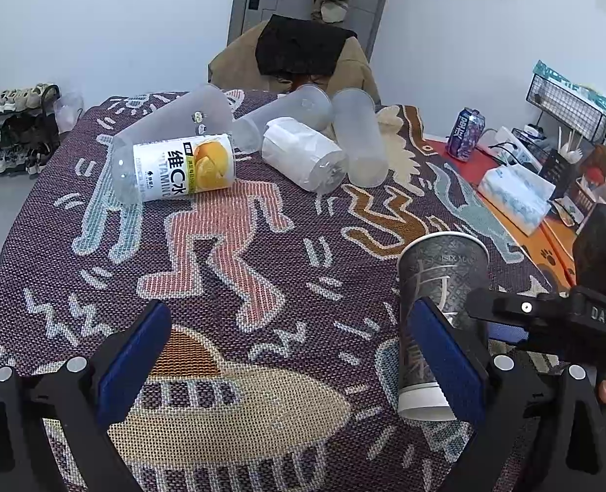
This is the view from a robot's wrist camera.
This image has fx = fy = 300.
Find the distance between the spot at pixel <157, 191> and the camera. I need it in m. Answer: 0.28 metres
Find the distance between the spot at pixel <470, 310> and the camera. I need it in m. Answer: 0.16 metres
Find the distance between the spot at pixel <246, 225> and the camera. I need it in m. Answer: 0.31 metres
